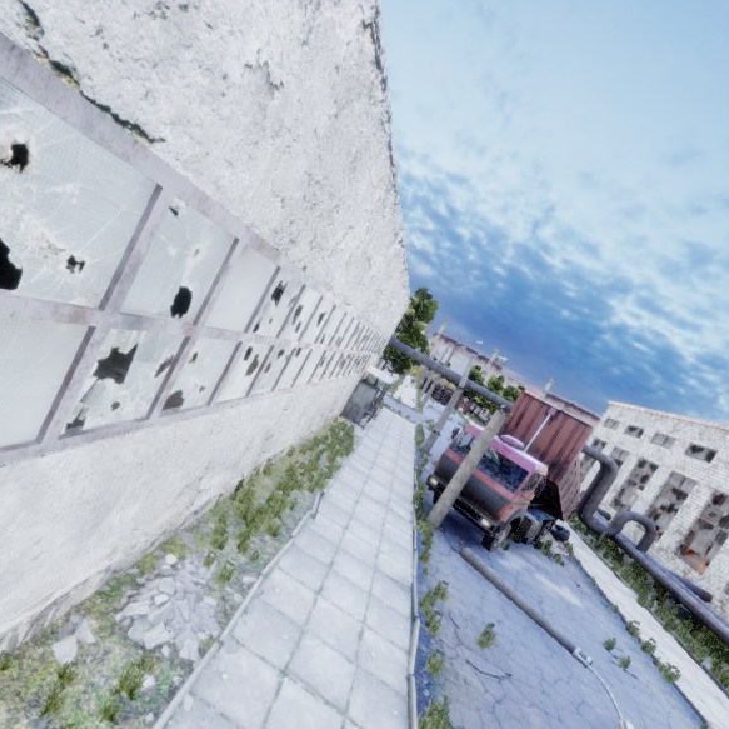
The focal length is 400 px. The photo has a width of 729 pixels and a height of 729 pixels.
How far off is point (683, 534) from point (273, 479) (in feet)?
99.0

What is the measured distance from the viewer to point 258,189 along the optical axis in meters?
4.02

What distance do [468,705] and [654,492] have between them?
32.9 m

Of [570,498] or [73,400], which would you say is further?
[570,498]

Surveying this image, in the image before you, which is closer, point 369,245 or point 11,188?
point 369,245

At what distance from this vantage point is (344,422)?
2015 cm

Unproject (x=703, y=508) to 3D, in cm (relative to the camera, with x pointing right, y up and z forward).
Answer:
(2252, -960, 2727)

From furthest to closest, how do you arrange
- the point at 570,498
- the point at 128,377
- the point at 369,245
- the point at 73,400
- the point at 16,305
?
1. the point at 570,498
2. the point at 128,377
3. the point at 369,245
4. the point at 73,400
5. the point at 16,305

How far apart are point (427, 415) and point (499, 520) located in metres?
31.6

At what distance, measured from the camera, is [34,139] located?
1633cm

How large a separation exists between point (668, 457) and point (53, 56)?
41271 millimetres

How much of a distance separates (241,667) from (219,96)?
21.8ft

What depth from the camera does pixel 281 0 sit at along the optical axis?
3053 millimetres

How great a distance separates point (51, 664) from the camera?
425cm

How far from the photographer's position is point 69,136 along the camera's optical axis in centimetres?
1968

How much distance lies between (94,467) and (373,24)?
217 inches

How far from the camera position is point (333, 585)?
8112 mm

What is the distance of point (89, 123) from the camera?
2235mm

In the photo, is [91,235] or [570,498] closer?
[91,235]

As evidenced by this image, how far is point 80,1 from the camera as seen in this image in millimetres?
1889

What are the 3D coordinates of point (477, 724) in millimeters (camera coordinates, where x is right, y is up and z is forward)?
(1878, -6050, 6712)

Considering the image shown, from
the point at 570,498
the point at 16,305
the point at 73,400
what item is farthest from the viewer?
the point at 570,498

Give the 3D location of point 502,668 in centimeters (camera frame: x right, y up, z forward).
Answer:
(289, -642, 848)
